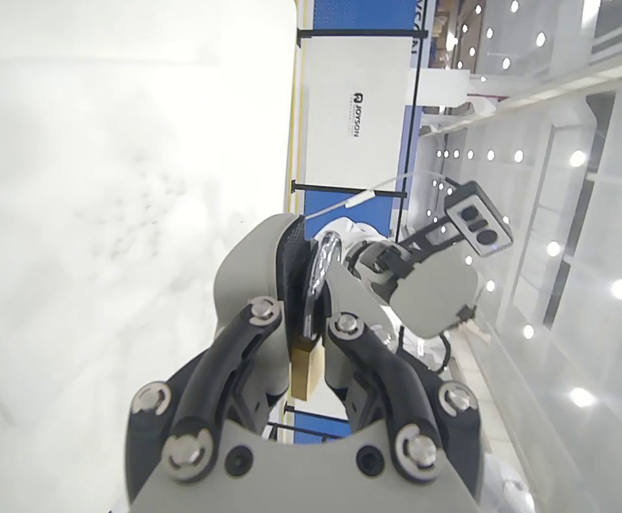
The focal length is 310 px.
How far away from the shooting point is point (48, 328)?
0.646ft

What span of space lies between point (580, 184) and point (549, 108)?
56.07 inches

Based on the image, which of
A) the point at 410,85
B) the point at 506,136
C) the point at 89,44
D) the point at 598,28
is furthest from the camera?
the point at 506,136

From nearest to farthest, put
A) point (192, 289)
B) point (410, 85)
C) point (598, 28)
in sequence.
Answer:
point (192, 289) < point (410, 85) < point (598, 28)

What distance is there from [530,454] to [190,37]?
7.431 meters

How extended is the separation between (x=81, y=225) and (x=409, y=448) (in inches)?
9.26

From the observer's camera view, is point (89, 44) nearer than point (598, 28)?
Yes

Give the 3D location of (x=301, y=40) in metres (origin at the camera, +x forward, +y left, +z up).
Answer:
(2.848, 0.091, 2.051)

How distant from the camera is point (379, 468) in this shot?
0.063 m

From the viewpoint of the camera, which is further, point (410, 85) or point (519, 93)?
point (519, 93)

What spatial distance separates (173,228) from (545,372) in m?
6.589

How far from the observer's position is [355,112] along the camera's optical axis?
117.97 inches

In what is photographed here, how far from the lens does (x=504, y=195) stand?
592.3 cm

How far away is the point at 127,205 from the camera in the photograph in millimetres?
245

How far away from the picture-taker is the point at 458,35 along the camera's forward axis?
612.5cm

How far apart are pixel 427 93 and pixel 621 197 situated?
3493mm

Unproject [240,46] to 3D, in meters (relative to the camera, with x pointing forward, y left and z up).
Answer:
(0.383, 0.090, 0.268)

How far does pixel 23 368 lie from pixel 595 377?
19.879 feet

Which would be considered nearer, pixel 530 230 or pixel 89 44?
pixel 89 44

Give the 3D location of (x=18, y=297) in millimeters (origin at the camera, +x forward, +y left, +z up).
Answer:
(174, 170, -24)

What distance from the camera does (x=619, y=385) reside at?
387.4 centimetres

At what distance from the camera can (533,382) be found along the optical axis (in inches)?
209.57

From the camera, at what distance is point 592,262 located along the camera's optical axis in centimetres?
429.4
